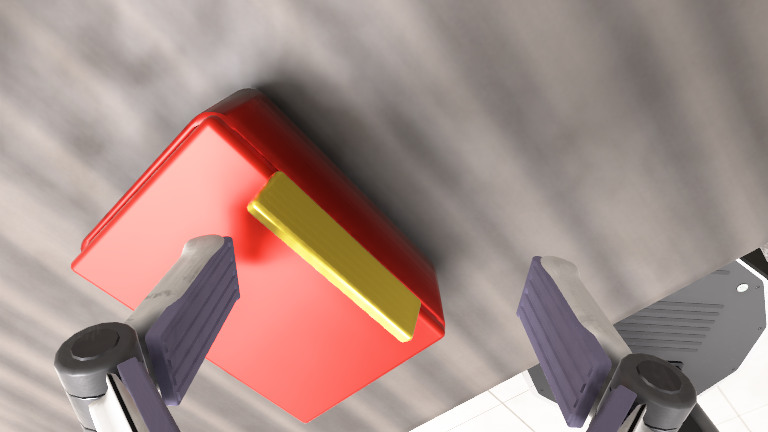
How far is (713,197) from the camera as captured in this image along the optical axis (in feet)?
0.63

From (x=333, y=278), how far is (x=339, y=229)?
17mm

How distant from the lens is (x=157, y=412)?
0.242 feet

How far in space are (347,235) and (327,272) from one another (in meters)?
0.02

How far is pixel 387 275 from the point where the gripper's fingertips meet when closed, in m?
0.008

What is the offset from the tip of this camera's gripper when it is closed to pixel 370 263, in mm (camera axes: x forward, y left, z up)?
(4, 4, 3)

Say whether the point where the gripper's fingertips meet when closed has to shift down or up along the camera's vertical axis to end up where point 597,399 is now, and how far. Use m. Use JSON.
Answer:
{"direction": "down", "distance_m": 0.027}

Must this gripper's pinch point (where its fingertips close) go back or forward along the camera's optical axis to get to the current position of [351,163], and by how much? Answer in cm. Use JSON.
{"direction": "forward", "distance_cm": 5.0}

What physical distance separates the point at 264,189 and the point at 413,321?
0.07 metres

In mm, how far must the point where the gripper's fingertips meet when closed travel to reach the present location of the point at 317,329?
48

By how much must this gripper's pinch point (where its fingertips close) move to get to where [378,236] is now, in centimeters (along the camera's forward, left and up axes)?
(3.4, 0.1, 1.1)

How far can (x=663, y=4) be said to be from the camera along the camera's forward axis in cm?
15.3

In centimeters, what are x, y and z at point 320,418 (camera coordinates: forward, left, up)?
(27.3, 4.3, -13.8)

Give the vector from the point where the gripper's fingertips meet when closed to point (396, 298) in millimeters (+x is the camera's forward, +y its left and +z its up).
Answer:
(6, -5, -9)

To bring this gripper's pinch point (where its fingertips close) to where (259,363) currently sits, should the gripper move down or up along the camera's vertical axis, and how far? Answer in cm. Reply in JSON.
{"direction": "down", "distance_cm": 4.4}

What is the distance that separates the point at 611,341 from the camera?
0.10 metres

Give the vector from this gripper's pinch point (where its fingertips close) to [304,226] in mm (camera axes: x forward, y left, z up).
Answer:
(-11, 24, 17)

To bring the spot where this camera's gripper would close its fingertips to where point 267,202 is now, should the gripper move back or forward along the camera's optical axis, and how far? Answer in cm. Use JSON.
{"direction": "back", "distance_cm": 1.8}

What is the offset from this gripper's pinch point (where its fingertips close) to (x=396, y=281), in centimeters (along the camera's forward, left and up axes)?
(1.0, -0.5, -0.4)
